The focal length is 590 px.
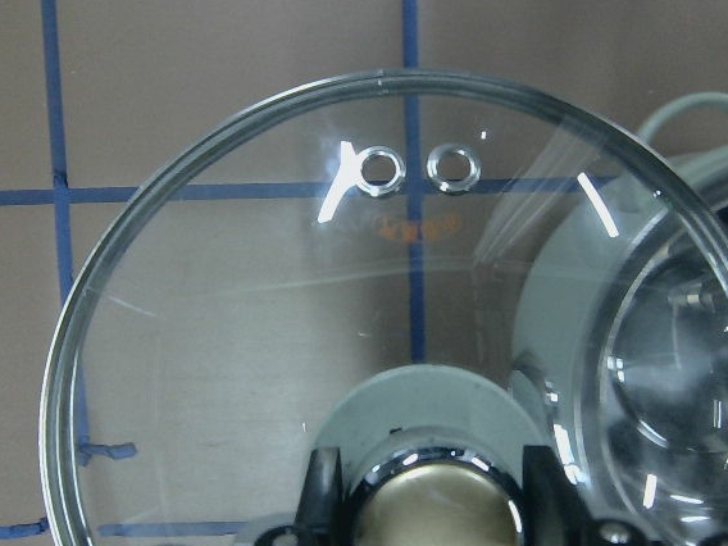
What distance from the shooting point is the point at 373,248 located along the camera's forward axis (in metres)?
0.41

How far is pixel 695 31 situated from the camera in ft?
1.25

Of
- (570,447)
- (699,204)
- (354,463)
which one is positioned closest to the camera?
(354,463)

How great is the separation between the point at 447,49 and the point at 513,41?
4.4 cm

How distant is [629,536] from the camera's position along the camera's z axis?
0.11m

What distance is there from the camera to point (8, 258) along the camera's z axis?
1.359ft

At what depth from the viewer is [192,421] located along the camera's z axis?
0.42 metres

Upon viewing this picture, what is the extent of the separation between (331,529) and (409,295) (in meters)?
0.28

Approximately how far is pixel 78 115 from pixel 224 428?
235mm

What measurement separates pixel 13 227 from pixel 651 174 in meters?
0.40

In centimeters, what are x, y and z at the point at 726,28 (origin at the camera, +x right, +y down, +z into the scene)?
(24.0, -16.2, 38.2)

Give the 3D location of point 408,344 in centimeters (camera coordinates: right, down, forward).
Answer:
(3.1, 4.9, 41.1)

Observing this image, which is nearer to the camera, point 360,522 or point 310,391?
point 360,522

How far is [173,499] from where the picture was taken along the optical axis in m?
0.43

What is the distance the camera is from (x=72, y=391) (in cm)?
19.8

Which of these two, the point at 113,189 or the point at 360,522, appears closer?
the point at 360,522

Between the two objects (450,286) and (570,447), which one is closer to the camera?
(570,447)

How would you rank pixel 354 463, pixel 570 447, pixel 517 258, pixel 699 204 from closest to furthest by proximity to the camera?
pixel 354 463 < pixel 699 204 < pixel 570 447 < pixel 517 258

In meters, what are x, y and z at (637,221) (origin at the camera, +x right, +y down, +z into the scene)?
(0.104, -0.020, 0.221)

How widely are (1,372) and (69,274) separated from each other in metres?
0.09

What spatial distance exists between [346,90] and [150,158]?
0.821 feet

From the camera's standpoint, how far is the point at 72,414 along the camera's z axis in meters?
0.20

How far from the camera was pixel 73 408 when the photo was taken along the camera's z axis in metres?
0.20
